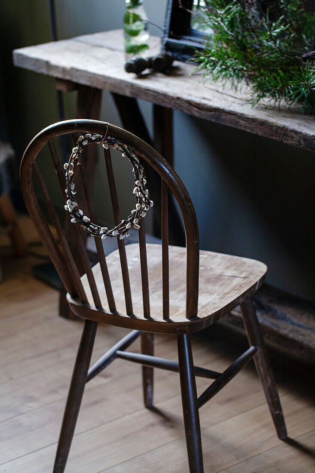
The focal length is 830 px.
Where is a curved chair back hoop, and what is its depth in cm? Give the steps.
Pixel: (64, 250)
Opposite edges: (31, 141), (197, 301)
Apparent size = sqrt((197 - 31)**2 + (301 - 141)**2) = 231 px
Real size ~ 47.6 cm
Distance = focal length * real size / apparent size = 830 * 47.6 / 231 = 171.0 cm
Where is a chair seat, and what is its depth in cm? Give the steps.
Pixel: (212, 284)
Opposite edges: (68, 294), (262, 280)
Apparent size = sqrt((262 - 68)**2 + (294 - 280)**2) = 195 px
Real size ~ 46.4 cm
Distance = focal length * real size / apparent size = 830 * 46.4 / 195 = 197.5 cm
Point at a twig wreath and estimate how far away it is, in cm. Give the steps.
Pixel: (137, 189)
Opposite edges: (89, 133), (122, 239)
Apparent size = sqrt((122 - 89)**2 + (239 - 133)**2) = 111 px
Real size ~ 22.4 cm
Distance = focal length * real size / apparent size = 830 * 22.4 / 111 = 167.5 cm
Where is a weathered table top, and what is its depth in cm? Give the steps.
Pixel: (162, 89)
Opposite edges: (13, 51), (313, 133)
Apparent size = sqrt((313 - 13)**2 + (133 - 51)**2) = 311 px
Real size ~ 84.8 cm
Distance = focal length * real size / apparent size = 830 * 84.8 / 311 = 226.3 cm
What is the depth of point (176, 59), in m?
2.428
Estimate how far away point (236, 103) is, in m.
2.068
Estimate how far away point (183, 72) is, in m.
2.352
